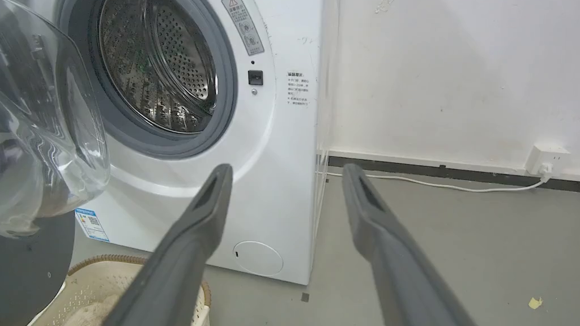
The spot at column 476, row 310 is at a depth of 60 cm.
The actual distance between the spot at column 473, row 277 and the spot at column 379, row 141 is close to 49 cm.
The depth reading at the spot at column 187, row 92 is 89 cm.
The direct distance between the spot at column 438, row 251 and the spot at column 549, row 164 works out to 48 cm.
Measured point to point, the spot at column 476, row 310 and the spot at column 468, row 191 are 46 cm apart.
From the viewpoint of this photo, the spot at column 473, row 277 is 68 cm away.
